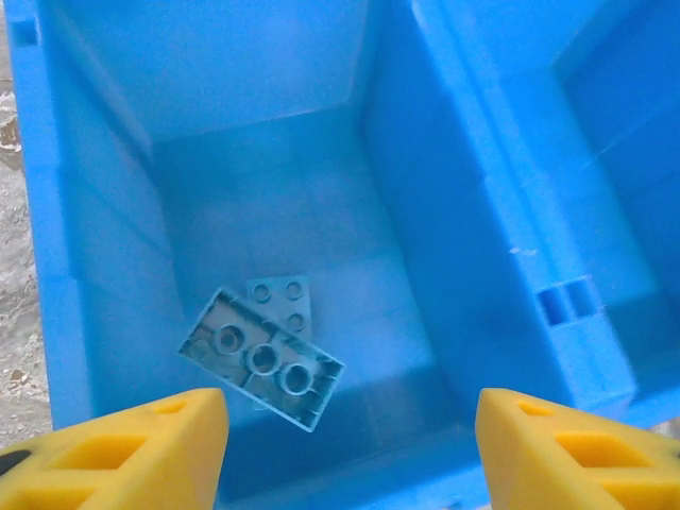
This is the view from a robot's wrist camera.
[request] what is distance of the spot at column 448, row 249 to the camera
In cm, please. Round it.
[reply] 18 cm
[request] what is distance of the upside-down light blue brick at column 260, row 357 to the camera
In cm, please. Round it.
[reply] 19 cm
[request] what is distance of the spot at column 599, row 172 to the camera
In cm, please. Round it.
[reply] 27 cm
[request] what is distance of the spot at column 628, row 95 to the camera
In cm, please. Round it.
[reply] 24 cm
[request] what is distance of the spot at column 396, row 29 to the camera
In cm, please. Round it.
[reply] 18 cm
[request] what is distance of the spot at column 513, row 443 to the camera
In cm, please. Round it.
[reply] 7 cm
